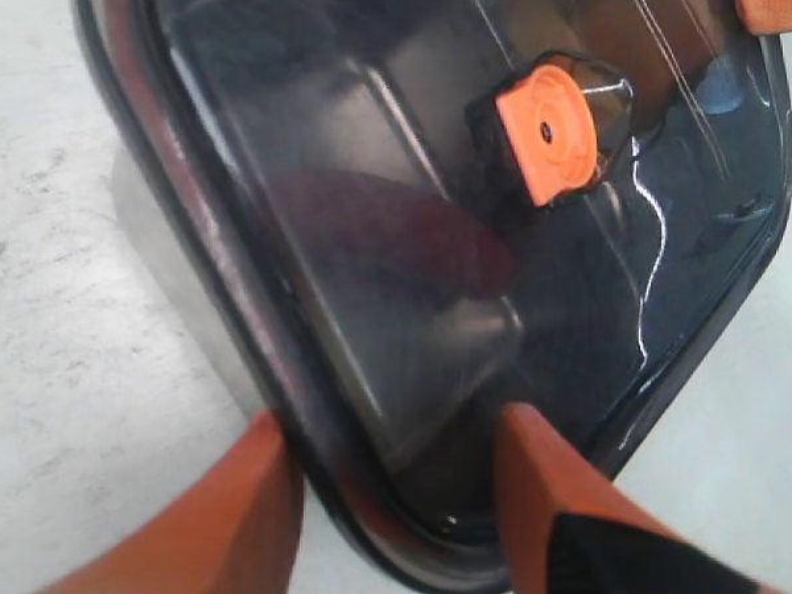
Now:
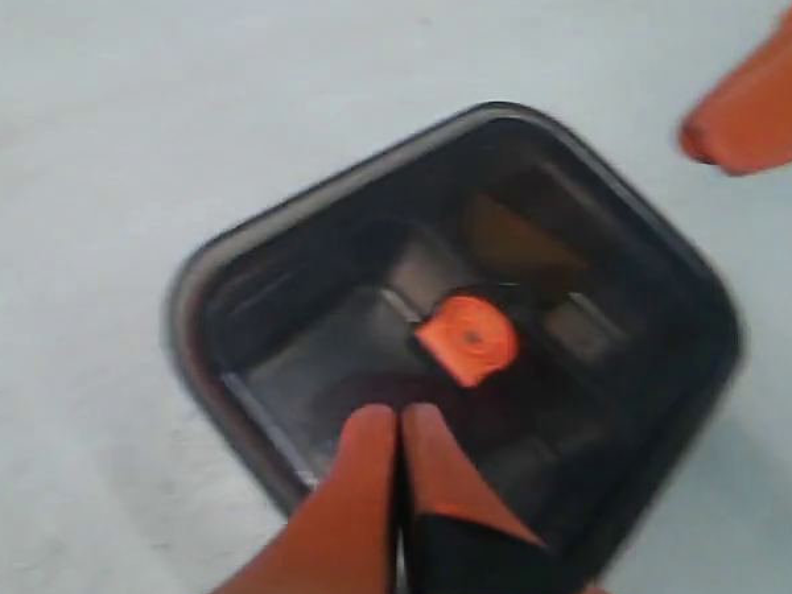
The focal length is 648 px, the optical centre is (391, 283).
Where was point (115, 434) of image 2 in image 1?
out of view
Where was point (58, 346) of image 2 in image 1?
out of view
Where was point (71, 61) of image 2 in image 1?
out of view
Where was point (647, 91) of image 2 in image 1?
out of view
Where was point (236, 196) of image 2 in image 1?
out of view
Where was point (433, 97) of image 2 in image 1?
out of view
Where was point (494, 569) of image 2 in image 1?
on the gripper
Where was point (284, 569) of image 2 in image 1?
on the gripper
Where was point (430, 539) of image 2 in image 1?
on the gripper
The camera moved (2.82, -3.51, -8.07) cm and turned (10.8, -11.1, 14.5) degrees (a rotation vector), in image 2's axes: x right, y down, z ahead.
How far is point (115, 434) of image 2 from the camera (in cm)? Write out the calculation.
Same point in image 1: out of view, so can't triangulate
Depth by eye ≈ 25.0 cm
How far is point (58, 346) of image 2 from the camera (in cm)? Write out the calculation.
Same point in image 1: out of view, so can't triangulate
Depth by eye ≈ 26.1 cm
